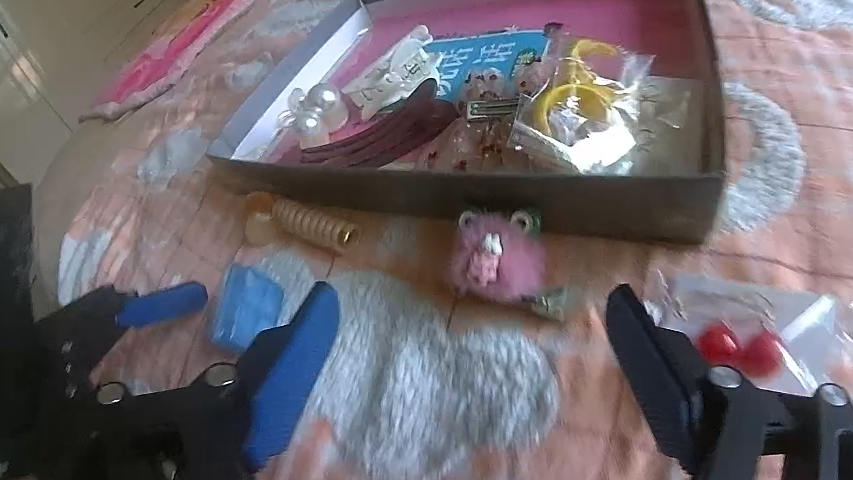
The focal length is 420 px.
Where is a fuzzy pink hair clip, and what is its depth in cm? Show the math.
Pixel: (496, 262)
Edge pixels: (452, 256), (544, 256)
Size in pixels = 544 − 452 = 92 px
Physical size ≈ 3.5 cm
Distance from the camera = focal length × physical size / size in pixels = 420 × 3.5 / 92 = 16.0 cm
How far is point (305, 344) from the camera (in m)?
0.09
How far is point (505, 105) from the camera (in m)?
0.20
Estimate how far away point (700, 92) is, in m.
0.18
